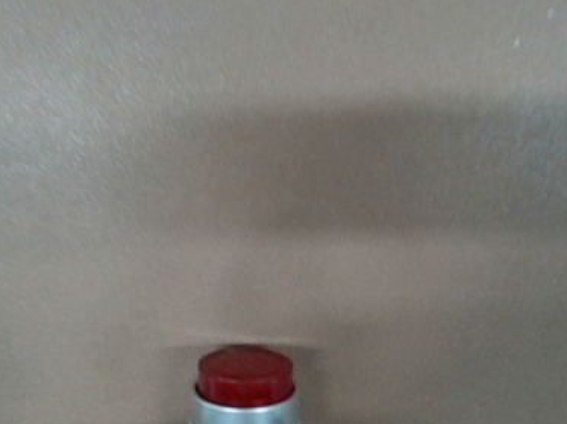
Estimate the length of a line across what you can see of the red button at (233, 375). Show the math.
Real span ≈ 2.3 cm
Endpoints: (197, 375), (293, 375)
Apparent span = 293 - 197 = 96 px
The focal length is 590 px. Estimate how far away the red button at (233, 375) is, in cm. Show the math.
Depth = focal length * real span / apparent span = 590 * 2.3 / 96 = 14.1 cm
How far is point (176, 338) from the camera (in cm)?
15.7
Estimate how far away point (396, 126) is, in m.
0.144
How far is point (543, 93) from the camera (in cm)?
14.3
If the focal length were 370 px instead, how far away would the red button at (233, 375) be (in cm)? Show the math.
Depth = focal length * real span / apparent span = 370 * 2.3 / 96 = 8.9 cm
